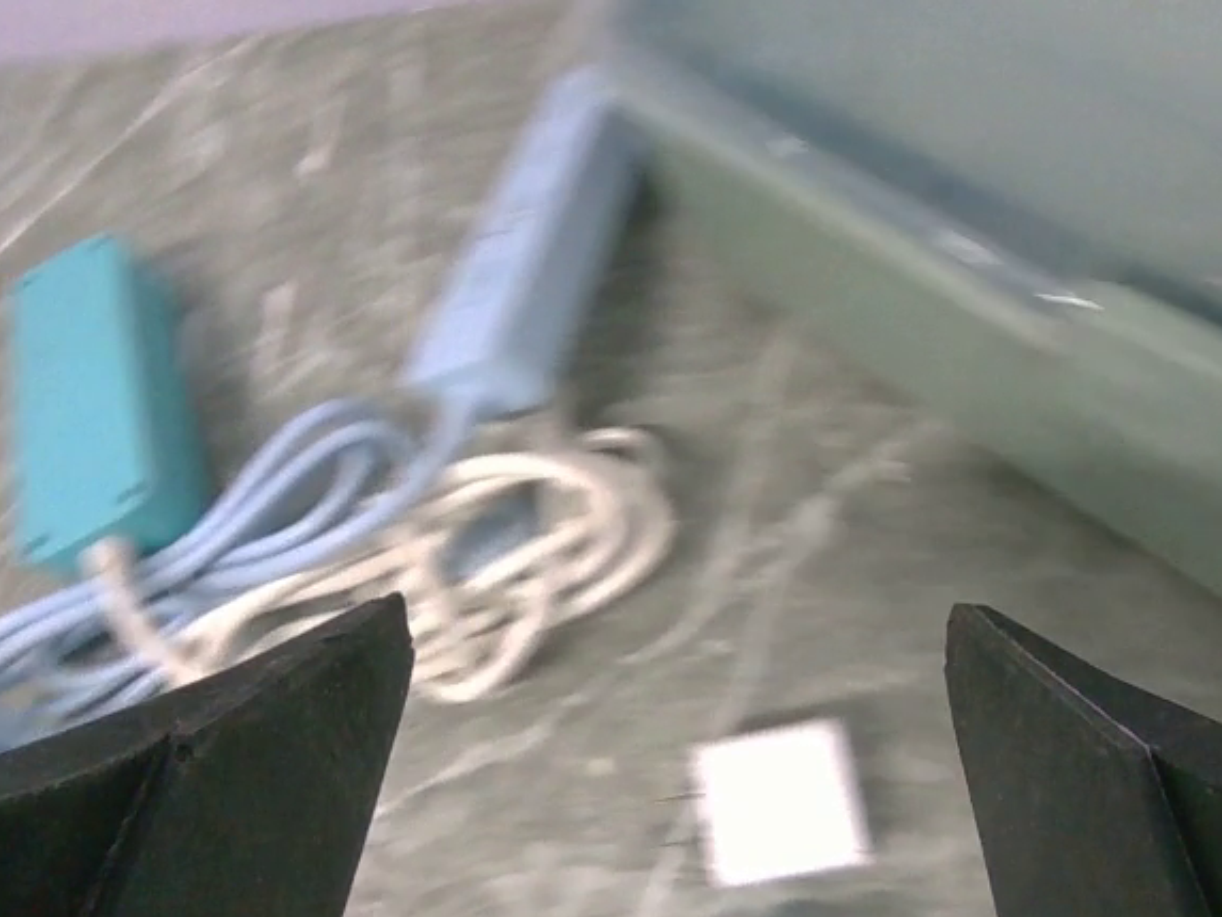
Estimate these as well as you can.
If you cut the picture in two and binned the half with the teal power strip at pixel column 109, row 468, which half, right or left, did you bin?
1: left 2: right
1: left
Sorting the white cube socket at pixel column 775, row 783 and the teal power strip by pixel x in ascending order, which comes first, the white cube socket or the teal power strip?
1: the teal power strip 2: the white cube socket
1: the teal power strip
